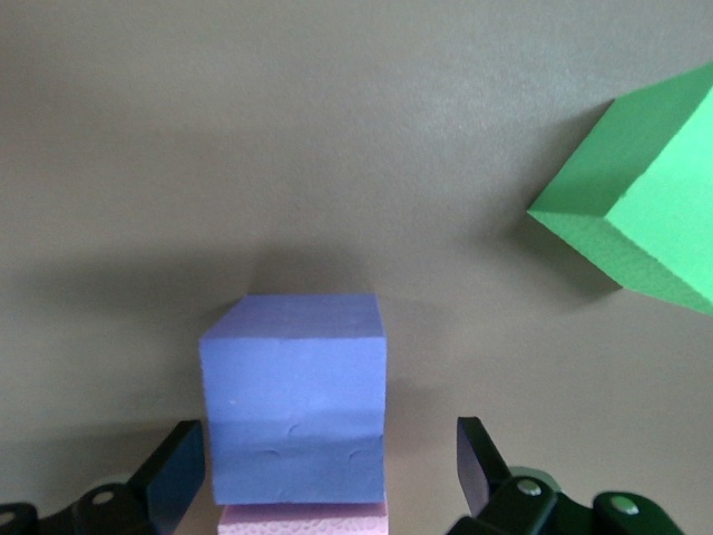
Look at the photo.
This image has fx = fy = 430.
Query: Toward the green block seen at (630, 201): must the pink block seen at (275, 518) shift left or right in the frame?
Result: right
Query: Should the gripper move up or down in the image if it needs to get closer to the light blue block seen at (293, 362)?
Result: up
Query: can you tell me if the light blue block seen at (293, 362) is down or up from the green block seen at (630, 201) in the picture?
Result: down
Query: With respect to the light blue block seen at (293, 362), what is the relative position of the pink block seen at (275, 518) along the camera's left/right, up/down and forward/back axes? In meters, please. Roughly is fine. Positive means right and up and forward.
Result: -0.01, -0.05, 0.01
